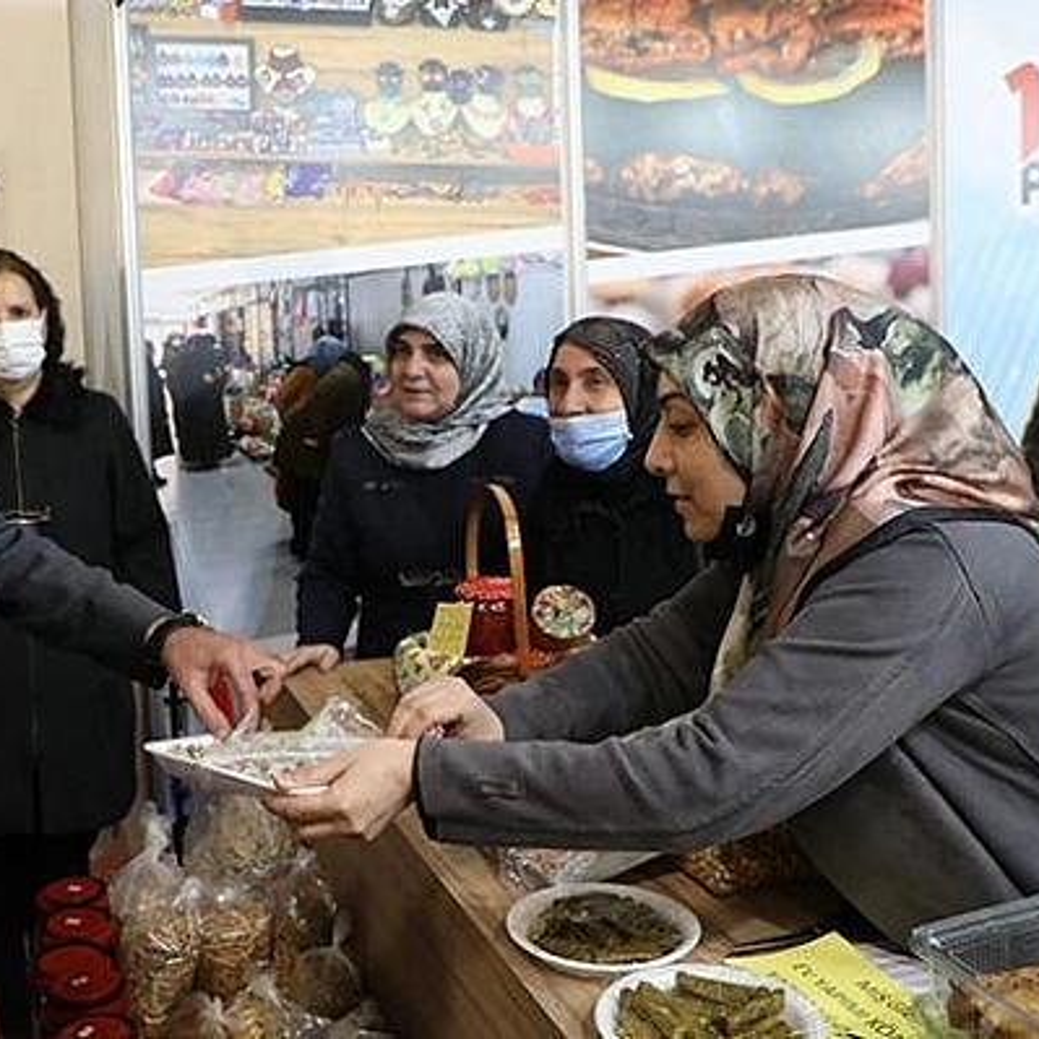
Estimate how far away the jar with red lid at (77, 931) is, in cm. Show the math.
Opposite edges: (40, 925), (115, 929)
True size ≈ 8.9 cm
Size in pixels = √((115 - 40)² + (929 - 925)²) = 75 px
Focal length ≈ 1460 px
Depth = focal length × true size / size in pixels = 1460 × 8.9 / 75 = 173.3 cm
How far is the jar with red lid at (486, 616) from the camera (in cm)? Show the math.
Opposite edges: (486, 575), (486, 656)
True size ≈ 11.1 cm
Size in pixels = 656 - 575 = 81 px
Depth = focal length × true size / size in pixels = 1460 × 11.1 / 81 = 200.1 cm
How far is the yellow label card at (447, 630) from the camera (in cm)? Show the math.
Opposite edges: (450, 601), (450, 659)
True size ≈ 7.7 cm
Size in pixels = 659 - 601 = 58 px
Depth = focal length × true size / size in pixels = 1460 × 7.7 / 58 = 193.8 cm
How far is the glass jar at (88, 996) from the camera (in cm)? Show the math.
Opposite edges: (42, 1003), (126, 992)
True size ≈ 9.3 cm
Size in pixels = √((126 - 42)² + (1003 - 992)²) = 85 px
Depth = focal length × true size / size in pixels = 1460 × 9.3 / 85 = 159.7 cm
